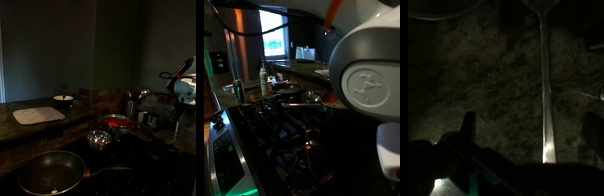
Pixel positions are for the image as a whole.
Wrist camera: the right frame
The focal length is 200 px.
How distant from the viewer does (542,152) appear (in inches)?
10.83

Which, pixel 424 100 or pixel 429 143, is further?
pixel 424 100

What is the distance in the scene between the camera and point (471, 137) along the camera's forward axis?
0.426ft

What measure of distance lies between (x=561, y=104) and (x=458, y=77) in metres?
0.14

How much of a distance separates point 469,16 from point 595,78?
0.17m

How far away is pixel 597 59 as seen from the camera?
0.26 meters

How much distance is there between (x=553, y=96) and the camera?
26.1cm

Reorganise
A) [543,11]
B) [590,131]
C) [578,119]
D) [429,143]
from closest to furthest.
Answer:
[429,143], [590,131], [543,11], [578,119]

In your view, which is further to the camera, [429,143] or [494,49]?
[494,49]

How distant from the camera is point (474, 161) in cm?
8.8

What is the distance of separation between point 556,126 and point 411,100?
0.627 ft

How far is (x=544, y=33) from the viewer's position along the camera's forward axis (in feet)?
0.81

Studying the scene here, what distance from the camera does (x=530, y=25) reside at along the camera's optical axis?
0.802 feet

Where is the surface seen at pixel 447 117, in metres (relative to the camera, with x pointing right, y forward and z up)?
(-0.077, 0.257, -0.026)

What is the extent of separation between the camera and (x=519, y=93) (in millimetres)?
258

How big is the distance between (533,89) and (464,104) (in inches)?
3.56

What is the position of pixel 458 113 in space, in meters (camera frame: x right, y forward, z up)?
(-0.062, 0.257, -0.020)

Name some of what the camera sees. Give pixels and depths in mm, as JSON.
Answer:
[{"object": "dark speckled counter", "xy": [490, 70], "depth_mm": 250}, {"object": "silver ladle", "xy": [546, 89], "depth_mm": 258}]
